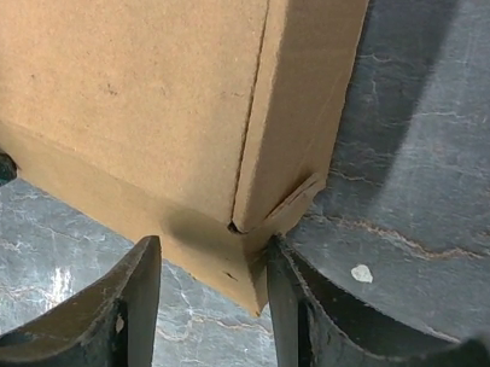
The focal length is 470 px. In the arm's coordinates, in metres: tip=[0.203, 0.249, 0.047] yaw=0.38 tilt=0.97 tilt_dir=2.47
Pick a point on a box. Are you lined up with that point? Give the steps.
Box: at (152, 52)
Spot straight below the gripper: (211, 249)
Offset right in the image ≈ -0.007 m
Offset up in the image ≈ 0.059 m
Image right, in the arm's axes = (cos(yaw), sin(yaw)) = (cos(0.38), sin(0.38)) = (0.929, 0.371)
Image up, in the arm's axes = (-sin(yaw), cos(yaw)) = (-0.371, 0.929)
Move = offset right × image right + offset up × image up = -0.007 × (0.929, 0.371) + 0.059 × (-0.371, 0.929) = (-0.028, 0.052) m
Target = tip + move = (0.203, 0.249) + (-0.028, 0.052) = (0.175, 0.301) m
Distance to move = √((-0.028)² + 0.052²) = 0.059 m
Lined up (within 0.02 m)? 0.059 ≥ 0.02, so no
